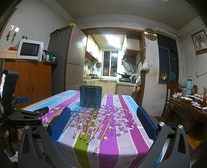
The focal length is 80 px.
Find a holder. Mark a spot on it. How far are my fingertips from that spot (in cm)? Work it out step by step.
Where the fingertips would meet: pixel (104, 107), depth ≈ 12.9 cm
Holder: pixel (90, 96), depth ≈ 50.3 cm
Ahead = object depth - fingertip depth = 50.3 - 12.9 = 37.4 cm
Right of the fingertips ≈ -8.5 cm
Down from the fingertips ≈ 3.6 cm
Total distance = √(ahead² + right² + down²) = √(37.4² + (-8.5)² + 3.6²) = 38.5 cm
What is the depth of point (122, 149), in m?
0.19
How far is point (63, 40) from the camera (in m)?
1.06
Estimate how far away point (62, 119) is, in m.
0.09
